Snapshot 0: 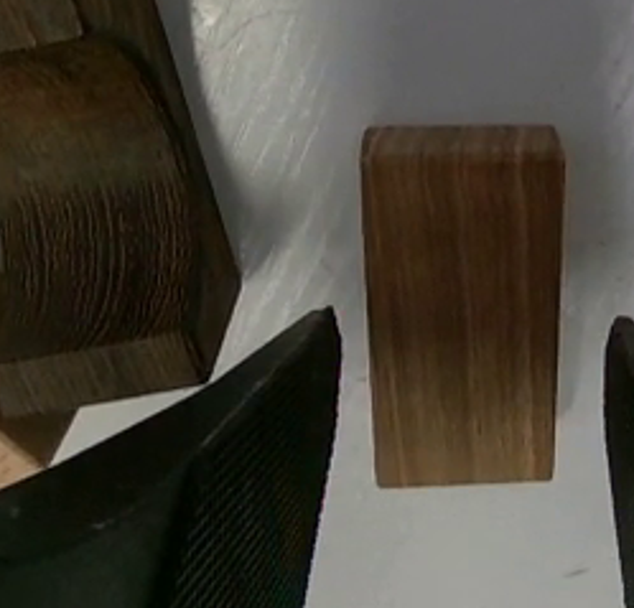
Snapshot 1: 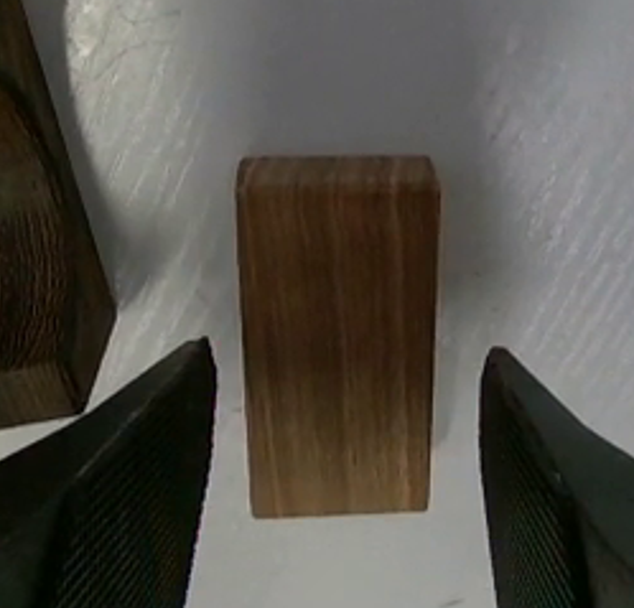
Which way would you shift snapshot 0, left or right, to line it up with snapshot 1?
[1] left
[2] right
[1]
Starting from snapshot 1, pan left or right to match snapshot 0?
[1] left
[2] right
[1]
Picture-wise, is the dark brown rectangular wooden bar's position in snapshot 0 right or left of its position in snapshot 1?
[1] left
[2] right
[2]
